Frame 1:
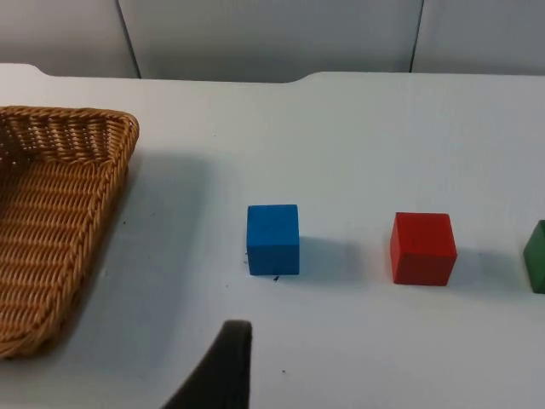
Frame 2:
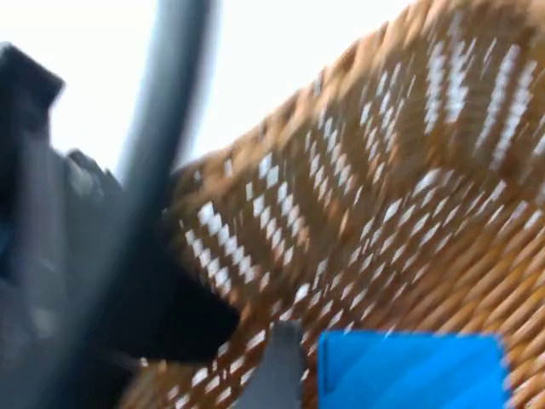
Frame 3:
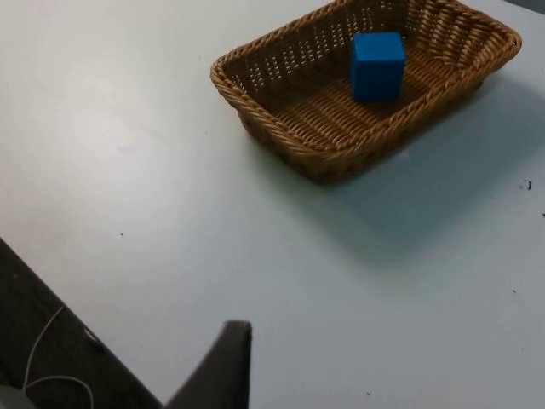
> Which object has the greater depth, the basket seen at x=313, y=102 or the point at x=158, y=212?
The basket seen at x=313, y=102
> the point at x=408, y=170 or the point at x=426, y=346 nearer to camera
The point at x=426, y=346
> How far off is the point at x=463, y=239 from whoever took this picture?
About 469 mm
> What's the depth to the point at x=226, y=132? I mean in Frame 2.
About 448 mm
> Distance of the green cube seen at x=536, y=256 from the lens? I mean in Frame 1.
About 478 mm
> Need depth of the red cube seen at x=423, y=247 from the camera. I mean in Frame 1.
About 463 mm
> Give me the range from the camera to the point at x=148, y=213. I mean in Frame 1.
About 567 mm
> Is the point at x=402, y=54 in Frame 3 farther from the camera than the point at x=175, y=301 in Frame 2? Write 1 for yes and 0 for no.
1
